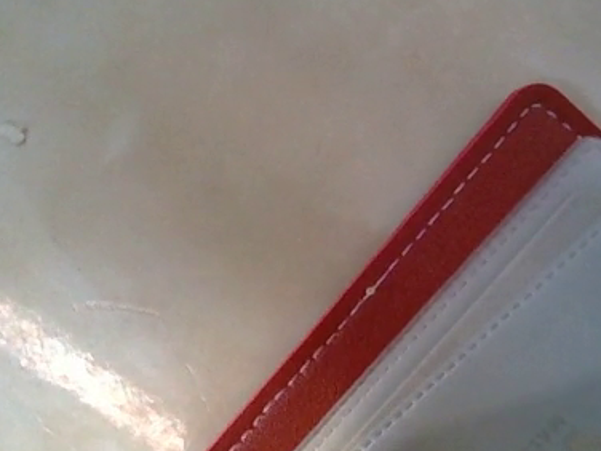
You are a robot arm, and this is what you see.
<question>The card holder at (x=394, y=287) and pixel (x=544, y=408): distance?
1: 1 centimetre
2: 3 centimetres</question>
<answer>2</answer>
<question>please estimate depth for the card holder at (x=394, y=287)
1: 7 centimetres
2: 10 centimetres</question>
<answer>2</answer>
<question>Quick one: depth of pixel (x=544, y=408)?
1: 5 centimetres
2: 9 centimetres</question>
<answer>2</answer>
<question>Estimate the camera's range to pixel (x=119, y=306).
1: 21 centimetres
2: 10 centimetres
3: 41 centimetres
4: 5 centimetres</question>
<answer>2</answer>
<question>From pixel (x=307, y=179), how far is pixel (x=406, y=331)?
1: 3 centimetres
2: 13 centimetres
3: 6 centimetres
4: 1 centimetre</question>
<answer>1</answer>
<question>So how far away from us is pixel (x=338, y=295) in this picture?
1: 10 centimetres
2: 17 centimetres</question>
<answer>1</answer>
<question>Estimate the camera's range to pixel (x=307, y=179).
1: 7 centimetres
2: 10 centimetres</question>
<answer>2</answer>
